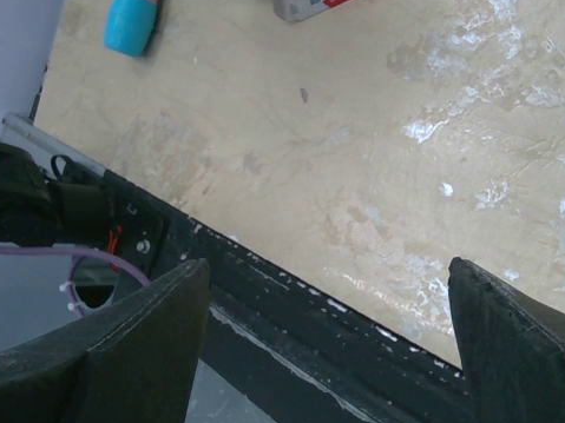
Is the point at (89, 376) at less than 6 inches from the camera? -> Yes.
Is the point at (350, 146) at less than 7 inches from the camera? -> No.
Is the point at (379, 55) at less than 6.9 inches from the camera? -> No.
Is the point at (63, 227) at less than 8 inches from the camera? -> No.
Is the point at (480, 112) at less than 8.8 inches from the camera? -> No.
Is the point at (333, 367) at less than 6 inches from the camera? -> No.
